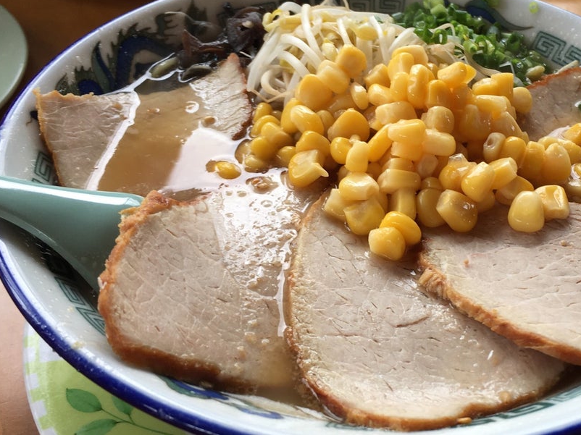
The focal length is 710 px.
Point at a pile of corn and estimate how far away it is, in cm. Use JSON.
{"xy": [422, 147], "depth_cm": 20.7}
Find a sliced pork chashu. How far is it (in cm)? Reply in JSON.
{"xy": [547, 282], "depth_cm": 19.1}
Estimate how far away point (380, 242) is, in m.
0.194
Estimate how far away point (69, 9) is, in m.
0.303
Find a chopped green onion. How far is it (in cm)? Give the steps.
Position in the image: (471, 35)
Endpoints: (407, 6), (548, 70)
Apparent size = √((548 − 407)² + (70 − 6)²) = 155 px
Actual size ≈ 5.7 cm
Distance = focal length × actual size ÷ apparent size = 710 × 5.7 ÷ 155 = 26.1 cm
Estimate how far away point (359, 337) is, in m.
0.183
